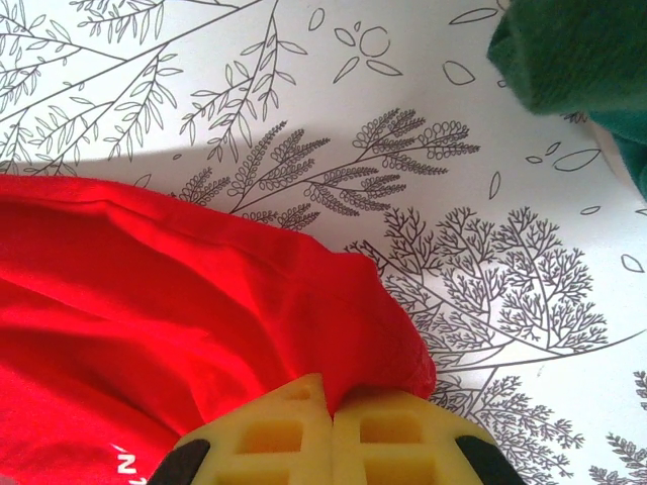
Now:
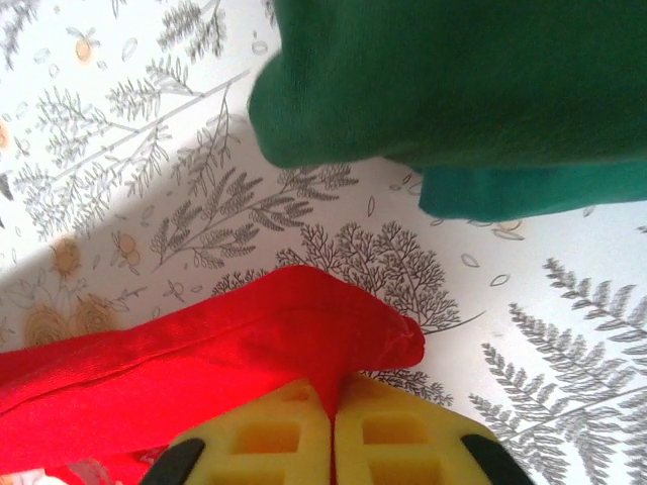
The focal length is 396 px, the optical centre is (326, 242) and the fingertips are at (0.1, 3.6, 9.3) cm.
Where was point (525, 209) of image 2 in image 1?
out of view
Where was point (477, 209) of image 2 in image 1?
out of view
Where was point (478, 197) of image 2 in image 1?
out of view
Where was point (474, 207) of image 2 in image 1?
out of view
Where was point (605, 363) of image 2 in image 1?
out of view
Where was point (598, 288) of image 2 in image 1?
out of view
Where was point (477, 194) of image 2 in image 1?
out of view
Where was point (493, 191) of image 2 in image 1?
out of view
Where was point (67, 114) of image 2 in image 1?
[3, 29]
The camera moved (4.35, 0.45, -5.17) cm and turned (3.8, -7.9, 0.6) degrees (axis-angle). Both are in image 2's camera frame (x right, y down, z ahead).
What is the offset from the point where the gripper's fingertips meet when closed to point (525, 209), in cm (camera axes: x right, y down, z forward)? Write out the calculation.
In image 1: out of view, so can't triangulate
Depth ≈ 13.0 cm
Right of the camera = (x - centre x) × depth / focal length = (525 - 326) × 13.0 / 396 = 6.5 cm
Down from the camera = (y - centre y) × depth / focal length = (209 - 242) × 13.0 / 396 = -1.1 cm
From the fingertips = (right, down, depth) - fingertips = (6.5, -1.1, 13.0) - (0.1, 3.6, 9.3) = (6.4, -4.7, 3.7) cm
Would the fingertips close on that exact spot? no
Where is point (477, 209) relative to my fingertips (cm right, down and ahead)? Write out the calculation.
In image 1: out of view, so can't triangulate
Depth ≈ 13.4 cm
Right of the camera = (x - centre x) × depth / focal length = (477 - 326) × 13.4 / 396 = 5.1 cm
Down from the camera = (y - centre y) × depth / focal length = (209 - 242) × 13.4 / 396 = -1.1 cm
From the fingertips = (right, down, depth) - fingertips = (5.1, -1.1, 13.4) - (0.1, 3.6, 9.3) = (5.0, -4.7, 4.1) cm
Would the fingertips close on that exact spot? no
